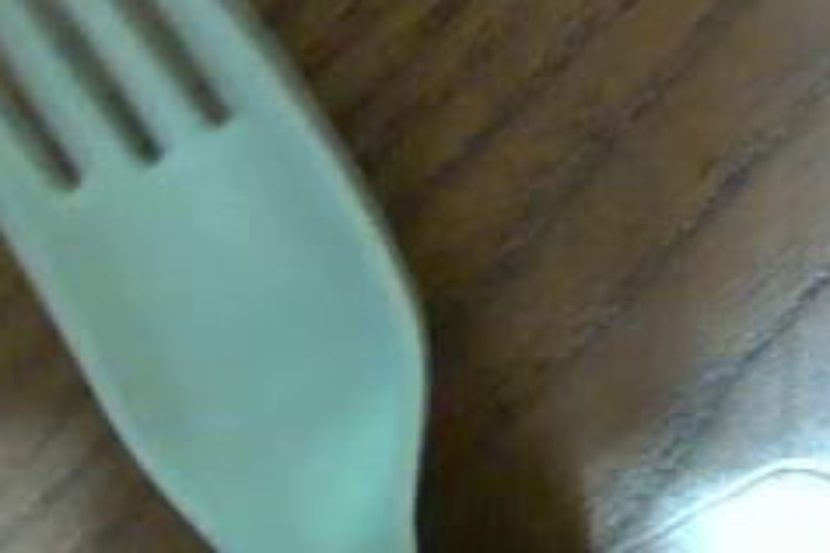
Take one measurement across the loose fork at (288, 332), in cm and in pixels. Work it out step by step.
Real size ≈ 2.5 cm
Edges: (121, 435), (402, 263)
Size in the image = √((402 − 121)² + (435 − 263)²) = 329 px
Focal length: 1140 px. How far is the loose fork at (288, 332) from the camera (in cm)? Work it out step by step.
Distance = focal length × real size / size in the image = 1140 × 2.5 / 329 = 8.7 cm
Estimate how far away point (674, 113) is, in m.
0.08
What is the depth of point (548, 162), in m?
0.08
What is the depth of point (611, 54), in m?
0.08
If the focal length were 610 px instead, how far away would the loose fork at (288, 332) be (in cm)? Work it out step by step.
Distance = focal length × real size / size in the image = 610 × 2.5 / 329 = 4.6 cm
